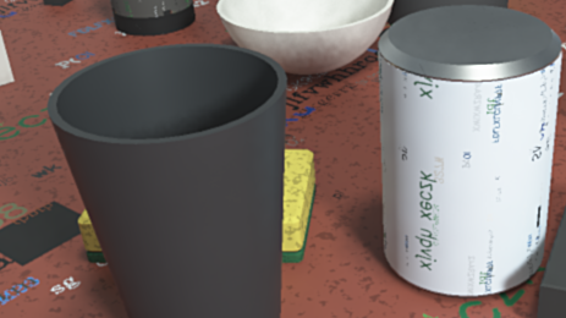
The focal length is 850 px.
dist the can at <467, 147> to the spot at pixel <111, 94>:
138 millimetres
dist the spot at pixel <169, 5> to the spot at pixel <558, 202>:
359 millimetres
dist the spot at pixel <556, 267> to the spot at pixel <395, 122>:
89 millimetres
